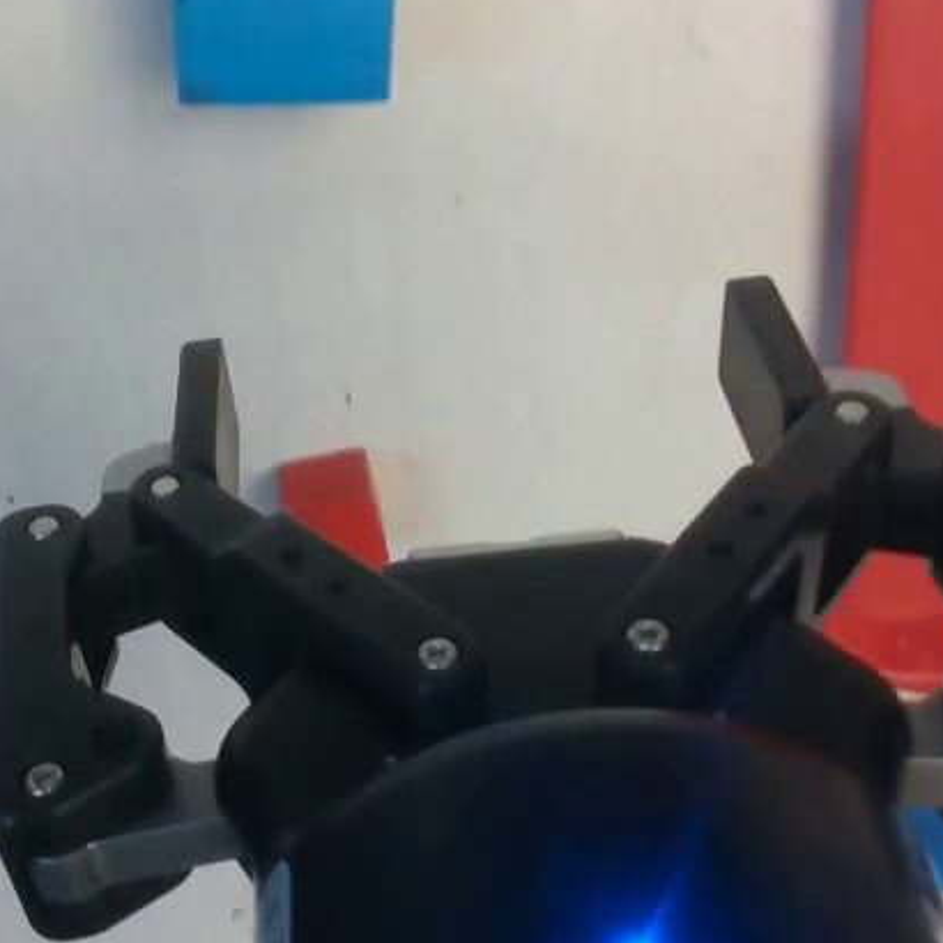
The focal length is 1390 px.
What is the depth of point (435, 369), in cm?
43.2
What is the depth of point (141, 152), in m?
0.39
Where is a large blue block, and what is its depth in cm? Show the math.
Pixel: (274, 26)
Opposite edges: (175, 27), (392, 27)
Size in pixels = 392 − 175 = 217 px
Real size ≈ 5.0 cm
Distance = focal length × real size / size in pixels = 1390 × 5.0 / 217 = 32.0 cm
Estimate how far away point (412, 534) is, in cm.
47.1
